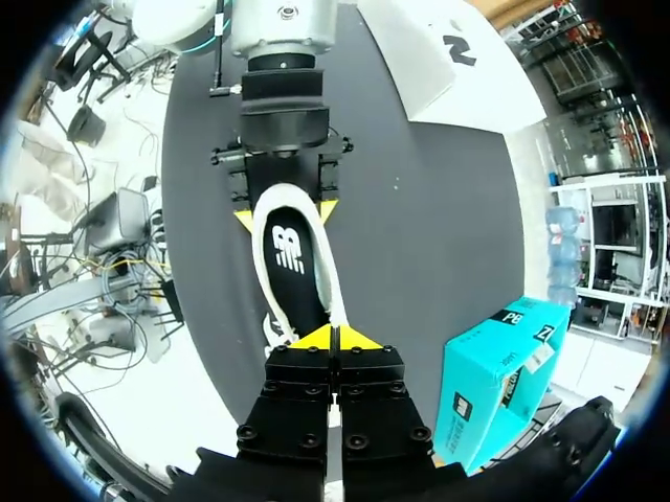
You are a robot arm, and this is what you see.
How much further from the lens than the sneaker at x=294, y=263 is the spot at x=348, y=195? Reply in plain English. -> 4.8cm behind.
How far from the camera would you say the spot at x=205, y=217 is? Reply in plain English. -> 26.4cm, roughly.
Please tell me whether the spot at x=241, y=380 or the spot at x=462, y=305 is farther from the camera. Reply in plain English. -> It's the spot at x=462, y=305.
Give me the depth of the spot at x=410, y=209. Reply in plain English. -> The spot at x=410, y=209 sits about 32.5cm away.
